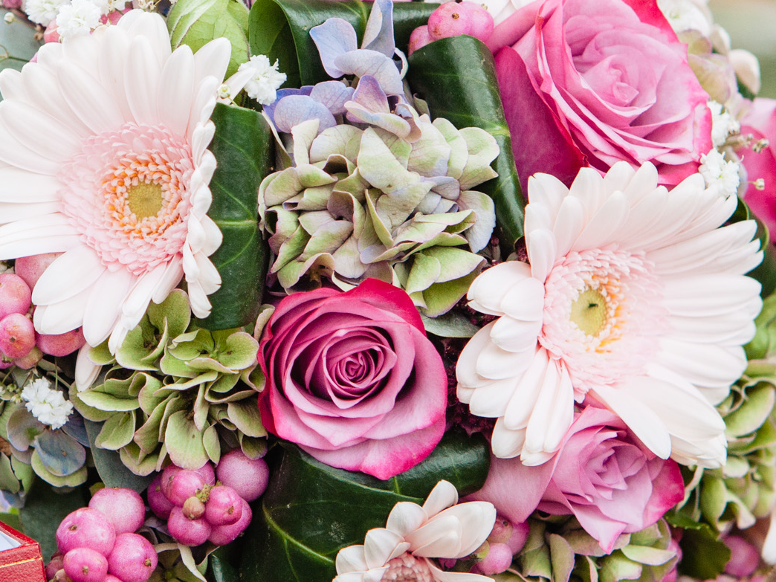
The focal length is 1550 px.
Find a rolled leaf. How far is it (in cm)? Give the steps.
Pixel: (334, 519)
Endpoints: (243, 573), (484, 439)
Size in pixels = √((484 − 243)² + (573 − 439)²) = 276 px
True size ≈ 6.4 cm
Distance = focal length × true size ÷ size in pixels = 1550 × 6.4 ÷ 276 = 35.9 cm
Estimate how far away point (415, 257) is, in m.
0.36
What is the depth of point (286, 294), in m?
0.37
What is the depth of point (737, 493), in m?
0.40
